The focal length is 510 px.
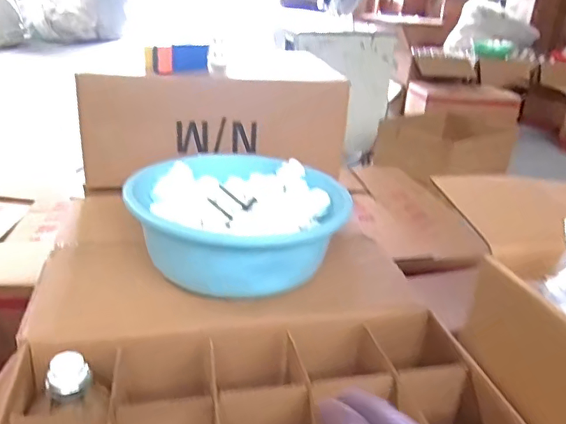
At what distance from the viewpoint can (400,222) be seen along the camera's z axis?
151.1 centimetres

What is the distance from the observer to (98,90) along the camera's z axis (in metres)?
1.011

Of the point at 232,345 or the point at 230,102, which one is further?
the point at 230,102

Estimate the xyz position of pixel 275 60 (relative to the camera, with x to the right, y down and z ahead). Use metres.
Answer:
(-0.018, -0.369, 1.248)

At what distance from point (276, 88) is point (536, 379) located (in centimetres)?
73.4

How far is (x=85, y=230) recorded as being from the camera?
2.884 ft

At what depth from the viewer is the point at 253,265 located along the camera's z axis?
754mm

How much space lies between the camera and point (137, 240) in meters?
0.866

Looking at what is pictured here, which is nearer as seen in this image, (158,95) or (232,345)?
(232,345)

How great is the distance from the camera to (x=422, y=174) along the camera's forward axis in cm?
243.2

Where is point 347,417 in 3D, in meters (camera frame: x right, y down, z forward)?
(0.034, 0.109, 0.272)

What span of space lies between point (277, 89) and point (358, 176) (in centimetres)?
72.3

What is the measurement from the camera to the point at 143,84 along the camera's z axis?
3.375ft

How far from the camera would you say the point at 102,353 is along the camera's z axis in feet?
2.116

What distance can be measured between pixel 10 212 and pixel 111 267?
0.670 metres

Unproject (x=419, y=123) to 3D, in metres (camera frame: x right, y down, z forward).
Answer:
(0.635, -0.413, 2.377)

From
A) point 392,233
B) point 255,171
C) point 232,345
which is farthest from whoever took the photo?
point 392,233

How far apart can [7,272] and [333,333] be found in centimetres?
74.7

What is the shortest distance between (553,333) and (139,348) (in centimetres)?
50.7

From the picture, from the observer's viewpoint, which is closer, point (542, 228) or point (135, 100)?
point (542, 228)

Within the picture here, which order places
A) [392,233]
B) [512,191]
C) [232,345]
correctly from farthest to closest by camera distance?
[392,233] → [512,191] → [232,345]

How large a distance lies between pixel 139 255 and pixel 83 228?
0.398ft

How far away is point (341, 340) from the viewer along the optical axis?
0.766 metres
